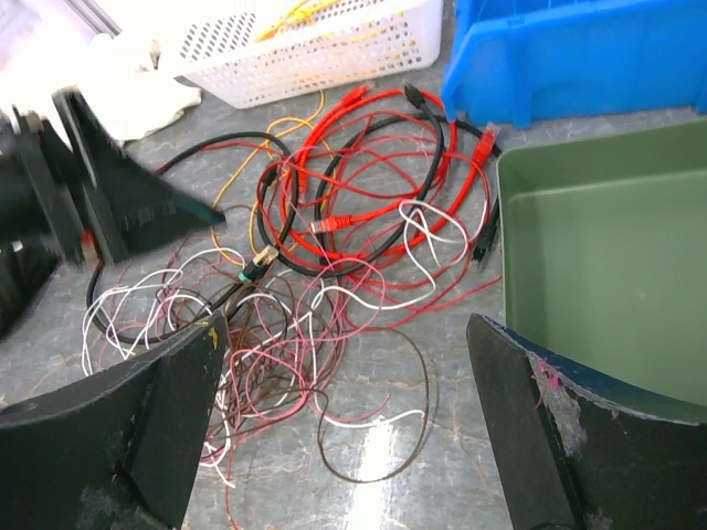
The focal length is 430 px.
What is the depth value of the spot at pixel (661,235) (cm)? 31.0
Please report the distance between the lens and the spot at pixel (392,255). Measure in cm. 39.2
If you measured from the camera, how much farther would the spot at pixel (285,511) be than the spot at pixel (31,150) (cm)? 10.0
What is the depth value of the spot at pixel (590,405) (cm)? 7.5
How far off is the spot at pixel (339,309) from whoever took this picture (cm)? 38.8
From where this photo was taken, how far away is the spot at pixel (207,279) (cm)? 46.8
